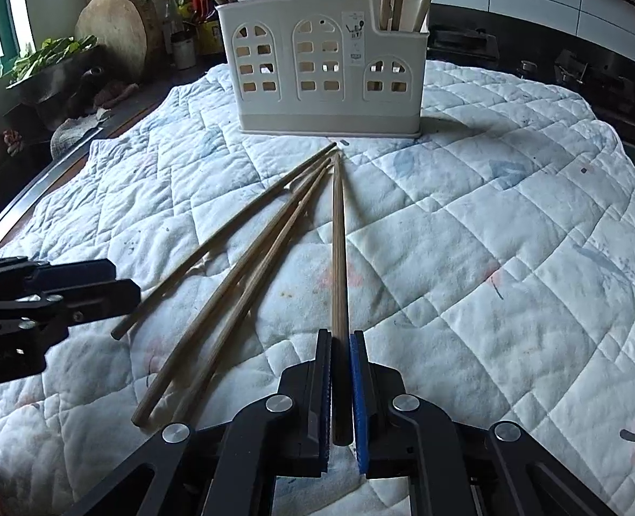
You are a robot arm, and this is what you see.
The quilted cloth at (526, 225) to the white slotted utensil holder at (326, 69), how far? 211 mm
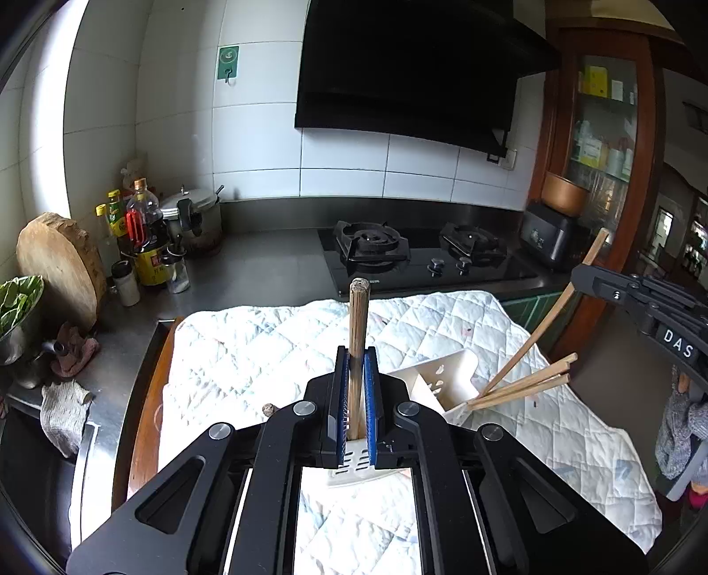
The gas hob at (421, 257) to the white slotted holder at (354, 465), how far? 742 mm
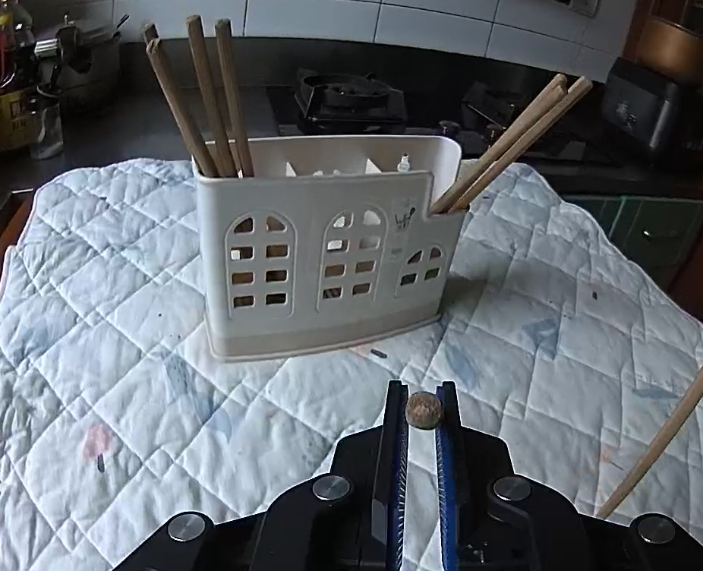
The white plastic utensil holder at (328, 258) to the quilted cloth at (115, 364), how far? 179 mm
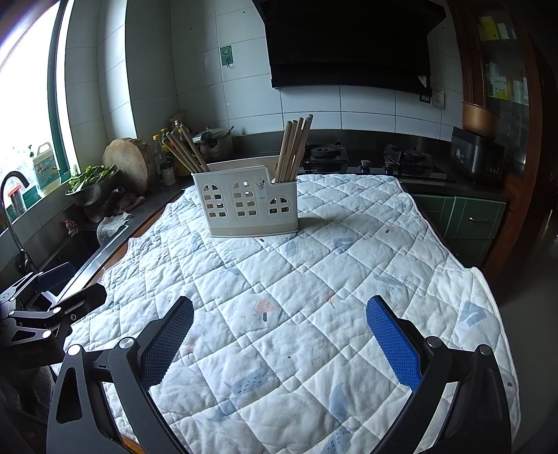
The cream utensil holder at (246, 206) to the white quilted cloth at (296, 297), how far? 194 mm
